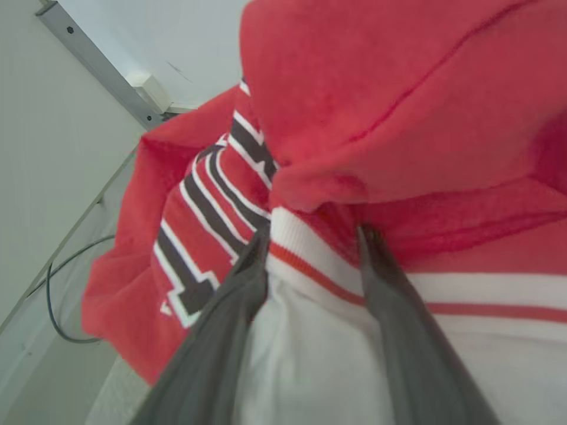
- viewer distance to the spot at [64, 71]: 57.6 cm.
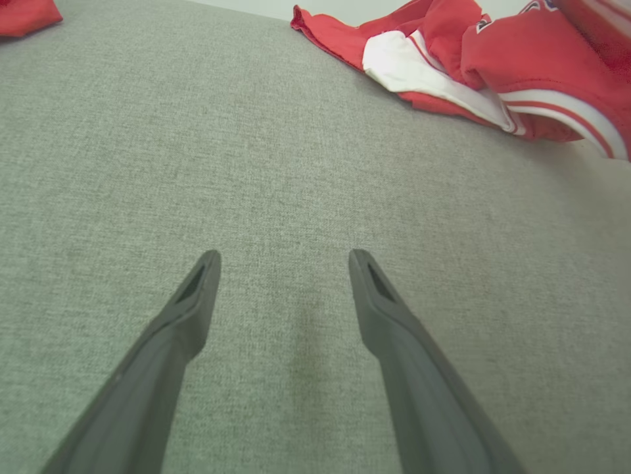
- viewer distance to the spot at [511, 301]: 17.0 cm.
